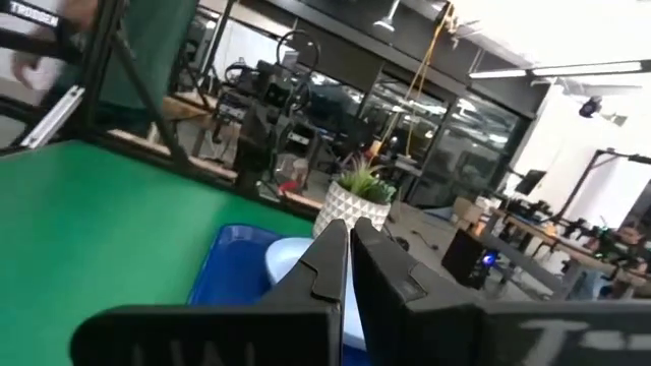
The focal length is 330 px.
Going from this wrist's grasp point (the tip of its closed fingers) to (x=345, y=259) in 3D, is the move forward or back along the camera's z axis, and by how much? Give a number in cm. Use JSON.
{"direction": "back", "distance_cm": 3.2}

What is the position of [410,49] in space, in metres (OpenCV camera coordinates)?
(1.163, -1.755, 4.435)

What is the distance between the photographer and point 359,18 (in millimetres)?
4277

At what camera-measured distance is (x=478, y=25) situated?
3929 mm

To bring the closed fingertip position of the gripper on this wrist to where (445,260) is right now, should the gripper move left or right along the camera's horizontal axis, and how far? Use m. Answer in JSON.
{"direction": "right", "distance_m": 1.279}

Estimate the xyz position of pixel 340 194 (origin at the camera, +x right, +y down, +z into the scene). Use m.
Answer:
(0.032, 0.030, 0.659)

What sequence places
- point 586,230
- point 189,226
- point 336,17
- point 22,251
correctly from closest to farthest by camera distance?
point 22,251
point 189,226
point 586,230
point 336,17

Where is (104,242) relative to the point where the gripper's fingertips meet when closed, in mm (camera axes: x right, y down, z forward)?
(-284, 60, 299)

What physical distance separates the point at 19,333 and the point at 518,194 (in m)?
4.115

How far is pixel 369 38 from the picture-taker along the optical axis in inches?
170.86

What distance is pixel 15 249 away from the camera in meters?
0.339

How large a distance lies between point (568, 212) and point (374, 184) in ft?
11.837

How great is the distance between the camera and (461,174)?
4870 millimetres

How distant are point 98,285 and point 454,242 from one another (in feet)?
11.840

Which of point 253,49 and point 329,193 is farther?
point 253,49

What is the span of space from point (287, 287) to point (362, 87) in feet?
15.225

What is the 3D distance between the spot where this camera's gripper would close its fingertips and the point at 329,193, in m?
0.582

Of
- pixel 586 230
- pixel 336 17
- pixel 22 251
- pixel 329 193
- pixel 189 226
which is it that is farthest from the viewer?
pixel 336 17

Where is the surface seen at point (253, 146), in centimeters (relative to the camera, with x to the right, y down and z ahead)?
(-15.8, -7.4, 74.6)

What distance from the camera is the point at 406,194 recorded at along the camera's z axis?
488.0cm

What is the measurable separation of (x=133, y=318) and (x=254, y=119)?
1.870 ft

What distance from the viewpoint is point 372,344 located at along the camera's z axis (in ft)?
0.266

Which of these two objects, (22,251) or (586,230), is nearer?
(22,251)

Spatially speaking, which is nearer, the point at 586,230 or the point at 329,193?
the point at 329,193

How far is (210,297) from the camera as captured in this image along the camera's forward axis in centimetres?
39.0

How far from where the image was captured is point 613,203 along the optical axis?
321.0 cm

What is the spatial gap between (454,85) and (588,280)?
287.8 centimetres
